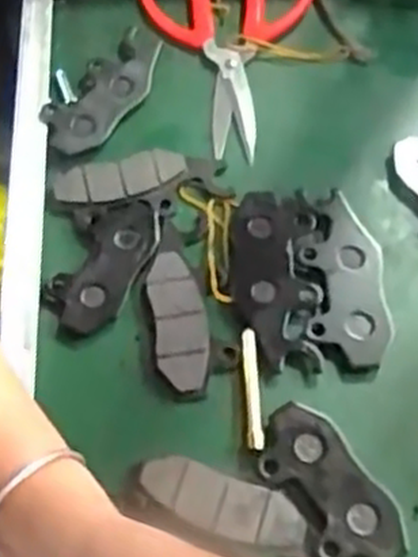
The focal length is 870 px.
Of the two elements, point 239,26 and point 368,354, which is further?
point 239,26

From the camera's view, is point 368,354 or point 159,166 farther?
point 159,166

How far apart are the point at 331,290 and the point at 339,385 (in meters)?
0.048

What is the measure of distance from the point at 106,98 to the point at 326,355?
0.190 meters

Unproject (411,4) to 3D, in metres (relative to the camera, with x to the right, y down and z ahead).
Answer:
(0.126, -0.170, 0.535)

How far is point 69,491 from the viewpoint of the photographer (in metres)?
0.296

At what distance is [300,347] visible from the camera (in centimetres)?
42.3

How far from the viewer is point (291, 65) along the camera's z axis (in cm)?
51.1

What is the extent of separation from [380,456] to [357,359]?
4.4 centimetres

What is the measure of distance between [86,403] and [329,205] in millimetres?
160

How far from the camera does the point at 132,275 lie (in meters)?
0.438

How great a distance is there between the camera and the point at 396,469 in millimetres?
401

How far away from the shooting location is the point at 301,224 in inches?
17.74

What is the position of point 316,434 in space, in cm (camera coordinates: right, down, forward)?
(4.7, 6.9, 40.3)

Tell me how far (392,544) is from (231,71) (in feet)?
0.868

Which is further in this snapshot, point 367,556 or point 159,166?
point 159,166

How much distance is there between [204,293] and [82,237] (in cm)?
7.2

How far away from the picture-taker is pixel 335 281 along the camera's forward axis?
441 mm

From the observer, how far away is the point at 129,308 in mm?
432

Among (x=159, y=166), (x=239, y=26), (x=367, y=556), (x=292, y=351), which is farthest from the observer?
(x=239, y=26)

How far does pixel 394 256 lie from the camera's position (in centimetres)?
45.4

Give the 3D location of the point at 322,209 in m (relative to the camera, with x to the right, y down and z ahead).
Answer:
(0.059, -0.036, 0.457)

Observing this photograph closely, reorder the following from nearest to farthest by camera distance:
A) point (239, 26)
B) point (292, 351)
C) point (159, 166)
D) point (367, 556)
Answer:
point (367, 556) < point (292, 351) < point (159, 166) < point (239, 26)
